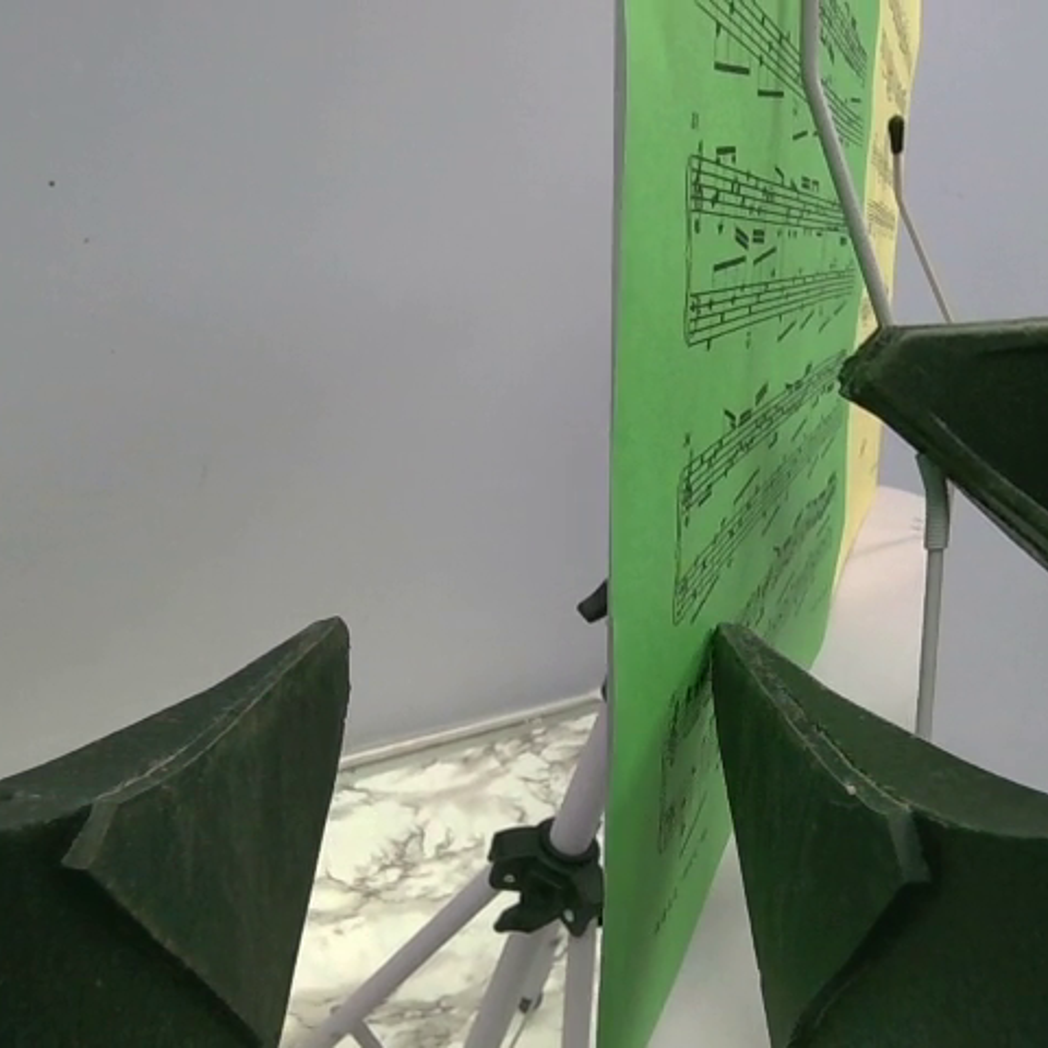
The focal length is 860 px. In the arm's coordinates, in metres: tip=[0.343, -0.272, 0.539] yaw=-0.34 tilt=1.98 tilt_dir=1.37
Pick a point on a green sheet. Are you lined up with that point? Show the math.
Green sheet: at (739, 304)
Spot straight below the gripper: (529, 643)
Gap right in the picture ≈ 0.019 m
Gap up in the picture ≈ 0.022 m
Picture right, in the arm's axes = (cos(yaw), sin(yaw)) = (cos(-0.34), sin(-0.34)) = (0.943, -0.333)
Picture up, in the arm's axes = (-sin(yaw), cos(yaw)) = (0.333, 0.943)
Move = gap right × picture right + gap up × picture up = 0.019 × (0.943, -0.333) + 0.022 × (0.333, 0.943) = (0.025, 0.014) m
Goal = tip + move = (0.343, -0.272) + (0.025, 0.014) = (0.368, -0.258) m
Length of the move = √(0.025² + 0.014²) = 0.029 m
Lined up (within 0.02 m)? 0.029 ≥ 0.02, so no
